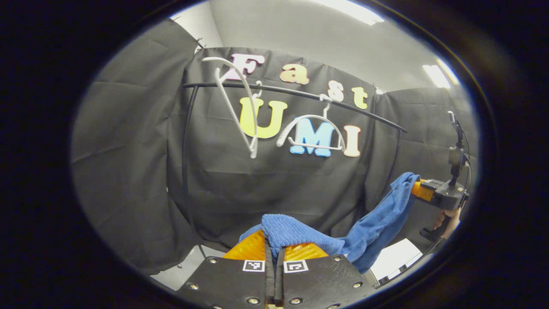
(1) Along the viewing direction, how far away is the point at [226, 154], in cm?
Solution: Maybe 39.2cm.
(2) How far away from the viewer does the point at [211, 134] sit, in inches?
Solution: It's about 15.0in away.
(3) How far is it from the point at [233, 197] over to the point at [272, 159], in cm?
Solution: That's roughly 18.7cm.
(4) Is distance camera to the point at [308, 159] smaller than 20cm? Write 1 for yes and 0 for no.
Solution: 0
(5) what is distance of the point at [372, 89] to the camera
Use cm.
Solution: 48.4cm, roughly.
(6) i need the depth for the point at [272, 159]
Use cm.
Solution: Approximately 42.2cm.
